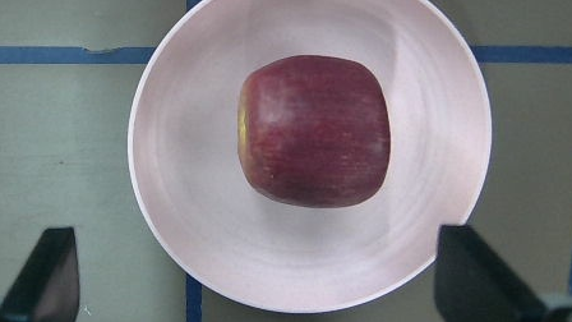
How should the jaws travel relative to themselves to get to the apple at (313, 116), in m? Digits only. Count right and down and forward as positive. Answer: (0.031, -0.008, 0.111)
